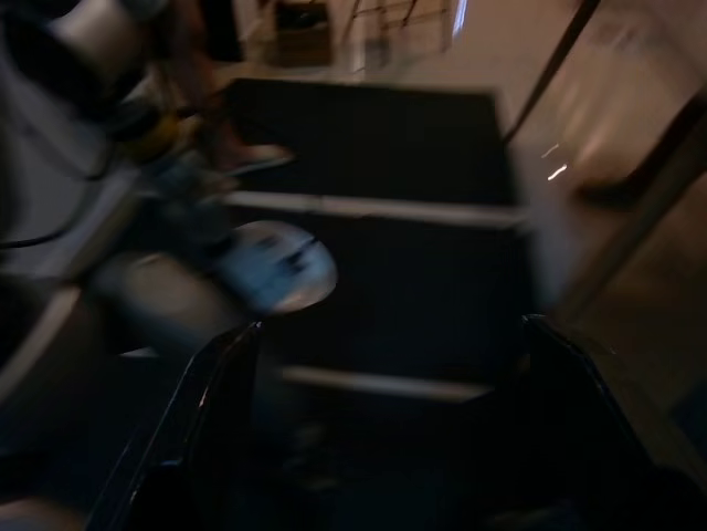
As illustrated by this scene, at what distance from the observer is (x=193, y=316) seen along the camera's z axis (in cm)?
40.5

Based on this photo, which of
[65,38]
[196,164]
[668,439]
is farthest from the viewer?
[196,164]

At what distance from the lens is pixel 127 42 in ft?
1.001

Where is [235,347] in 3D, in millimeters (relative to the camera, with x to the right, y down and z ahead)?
(-25, 18, 93)

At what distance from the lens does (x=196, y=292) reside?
419mm

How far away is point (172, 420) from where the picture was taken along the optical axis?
0.071 metres

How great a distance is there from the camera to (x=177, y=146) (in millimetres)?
386

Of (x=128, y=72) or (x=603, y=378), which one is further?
(x=128, y=72)

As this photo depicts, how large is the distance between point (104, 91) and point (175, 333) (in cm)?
20.0

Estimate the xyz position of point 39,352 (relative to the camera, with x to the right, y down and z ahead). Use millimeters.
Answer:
(-203, 59, 288)

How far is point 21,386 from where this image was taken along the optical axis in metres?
0.278

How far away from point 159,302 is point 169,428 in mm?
353

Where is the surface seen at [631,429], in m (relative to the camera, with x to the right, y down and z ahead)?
(0.042, 0.026, 0.068)

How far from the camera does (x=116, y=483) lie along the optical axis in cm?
6.3

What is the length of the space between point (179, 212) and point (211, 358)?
1.255 feet

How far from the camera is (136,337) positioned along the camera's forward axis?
1.296 ft

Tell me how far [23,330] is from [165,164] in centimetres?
16.8

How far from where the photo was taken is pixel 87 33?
28.3 centimetres

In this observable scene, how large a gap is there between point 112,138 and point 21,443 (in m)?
0.222

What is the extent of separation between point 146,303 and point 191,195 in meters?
0.108

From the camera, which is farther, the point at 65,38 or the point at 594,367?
the point at 65,38

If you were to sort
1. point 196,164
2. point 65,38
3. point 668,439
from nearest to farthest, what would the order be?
point 668,439, point 65,38, point 196,164

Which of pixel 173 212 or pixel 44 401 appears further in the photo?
pixel 173 212
